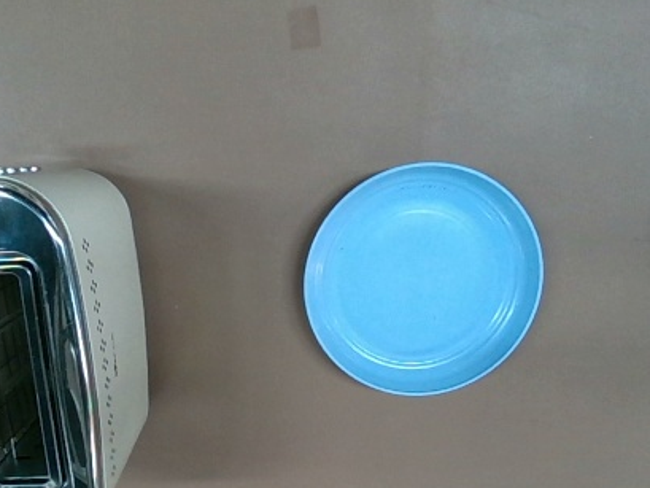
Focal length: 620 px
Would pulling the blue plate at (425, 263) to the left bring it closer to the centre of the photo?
yes
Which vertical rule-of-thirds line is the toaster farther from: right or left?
right
